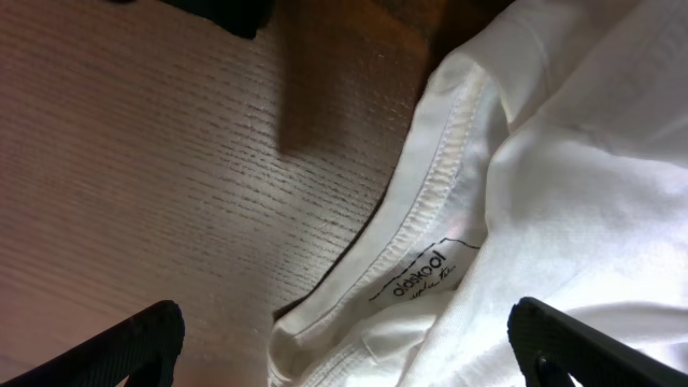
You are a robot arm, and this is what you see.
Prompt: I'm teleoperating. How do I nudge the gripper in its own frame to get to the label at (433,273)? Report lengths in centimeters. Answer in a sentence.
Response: Move 3.9cm to the right, 2.7cm down and 5.2cm forward.

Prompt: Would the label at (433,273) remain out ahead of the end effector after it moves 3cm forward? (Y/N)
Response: Y.

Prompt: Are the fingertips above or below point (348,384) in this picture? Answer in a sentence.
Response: In the picture, the fingertips are above point (348,384).

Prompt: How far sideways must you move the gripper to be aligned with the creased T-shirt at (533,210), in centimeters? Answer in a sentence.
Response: It comes to 6.1cm to the right.

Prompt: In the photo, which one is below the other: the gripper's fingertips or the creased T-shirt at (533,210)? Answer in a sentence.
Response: In the photo, the gripper's fingertips are below the creased T-shirt at (533,210).

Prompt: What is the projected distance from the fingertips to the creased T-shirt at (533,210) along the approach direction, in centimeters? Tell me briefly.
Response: Something like 2.7cm.

